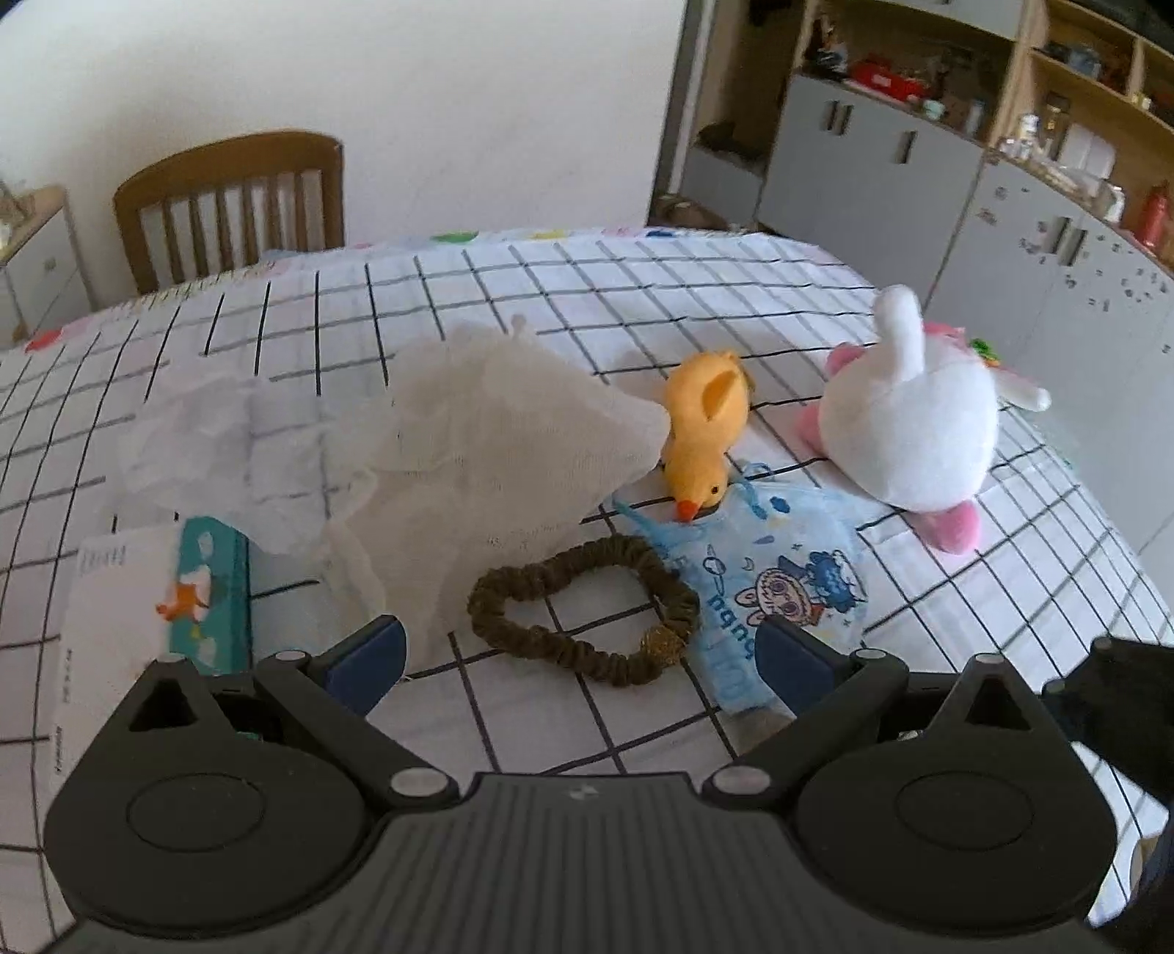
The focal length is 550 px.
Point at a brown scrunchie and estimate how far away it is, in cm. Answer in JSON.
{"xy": [662, 647], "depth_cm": 18.4}
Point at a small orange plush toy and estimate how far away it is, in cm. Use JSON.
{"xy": [706, 395], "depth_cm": 26.6}
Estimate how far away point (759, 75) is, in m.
2.164
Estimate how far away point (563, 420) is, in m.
0.225
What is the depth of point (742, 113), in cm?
237.5
